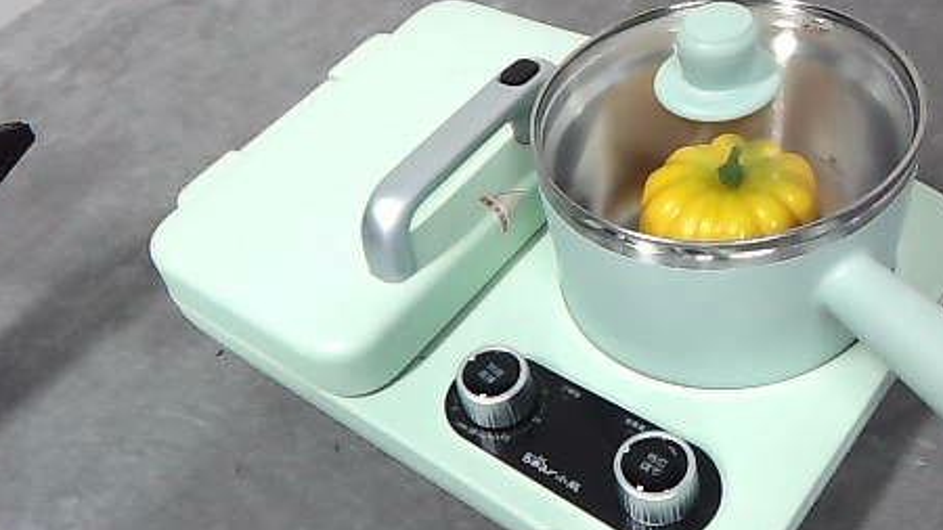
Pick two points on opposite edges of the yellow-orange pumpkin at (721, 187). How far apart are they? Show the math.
Real size ≈ 7.7 cm
Endpoints: (642, 187), (818, 187)
Size in pixels = 818 − 642 = 176 px
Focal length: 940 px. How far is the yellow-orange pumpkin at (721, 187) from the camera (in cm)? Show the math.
Distance = focal length × real size ÷ size in pixels = 940 × 7.7 ÷ 176 = 41.1 cm
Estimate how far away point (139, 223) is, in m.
0.644
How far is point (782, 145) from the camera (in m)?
0.423
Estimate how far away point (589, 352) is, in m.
0.440
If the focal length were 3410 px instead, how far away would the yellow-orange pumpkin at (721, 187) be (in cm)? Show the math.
Distance = focal length × real size ÷ size in pixels = 3410 × 7.7 ÷ 176 = 149.2 cm
